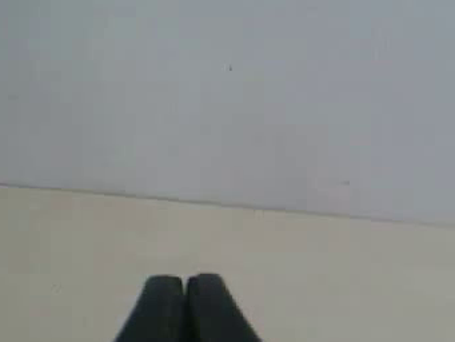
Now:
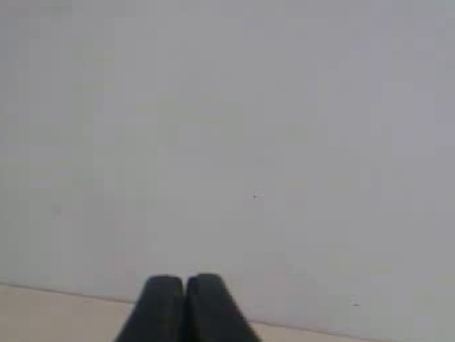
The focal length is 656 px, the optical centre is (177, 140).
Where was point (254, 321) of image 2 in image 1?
[237, 206]
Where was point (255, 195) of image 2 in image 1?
[230, 69]
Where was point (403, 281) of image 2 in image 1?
[399, 154]
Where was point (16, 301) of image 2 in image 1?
out of view
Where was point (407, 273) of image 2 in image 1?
[404, 145]
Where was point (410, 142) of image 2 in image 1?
out of view
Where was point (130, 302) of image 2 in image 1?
[104, 194]
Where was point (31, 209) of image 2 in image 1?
out of view
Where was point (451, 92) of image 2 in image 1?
out of view
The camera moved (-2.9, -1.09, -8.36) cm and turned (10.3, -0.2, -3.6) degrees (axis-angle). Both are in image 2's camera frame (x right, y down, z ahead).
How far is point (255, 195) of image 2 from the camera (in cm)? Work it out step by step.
Match in image 1: (230, 69)
Lens distortion: small
Corrected for the turn = (230, 69) rotated by (-10.3, 0.2, 3.6) degrees = (233, 191)
Disparity in x = 233 - 255 = -22 px
Pixels from centre = 233 - 177 = 56 px
Depth = (focal length * move right - pixels from centre * move ahead) / disparity = (656 * (-2.9) - 56 * (-8.36)) / (-22) = (-1902.4 - (-468.16)) / (-22) = -1434.24 / (-22) = 65.2 cm
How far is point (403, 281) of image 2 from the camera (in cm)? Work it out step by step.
Match in image 1: (399, 154)
Lens distortion: small
Corrected for the turn = (399, 154) rotated by (-10.3, 0.2, 3.6) degrees = (401, 288)
Disparity in y = 288 - 281 = 7 px, too small to triangulate
Depth by eye ≈ 64.2 cm
